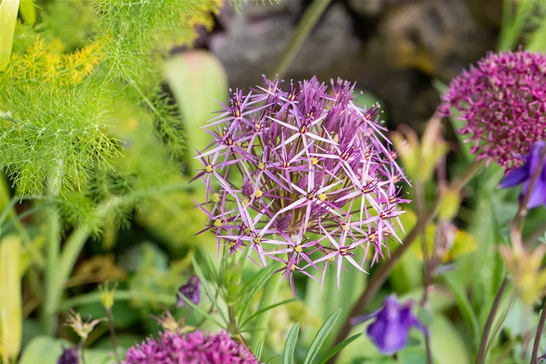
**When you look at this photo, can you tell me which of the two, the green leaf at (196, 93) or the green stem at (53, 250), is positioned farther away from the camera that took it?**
green leaf

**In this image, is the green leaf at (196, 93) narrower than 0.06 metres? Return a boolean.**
true

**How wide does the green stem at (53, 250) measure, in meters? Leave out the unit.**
0.008

